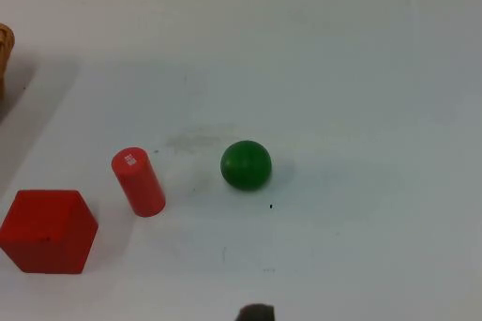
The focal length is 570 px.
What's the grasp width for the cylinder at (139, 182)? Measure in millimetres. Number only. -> 28
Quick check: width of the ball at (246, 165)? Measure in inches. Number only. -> 1.7
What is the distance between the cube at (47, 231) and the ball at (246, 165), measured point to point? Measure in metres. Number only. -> 0.161
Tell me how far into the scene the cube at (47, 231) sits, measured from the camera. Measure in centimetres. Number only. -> 42.8
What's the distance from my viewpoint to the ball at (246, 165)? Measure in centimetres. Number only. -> 48.2
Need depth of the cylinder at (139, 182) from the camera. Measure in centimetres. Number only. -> 45.9
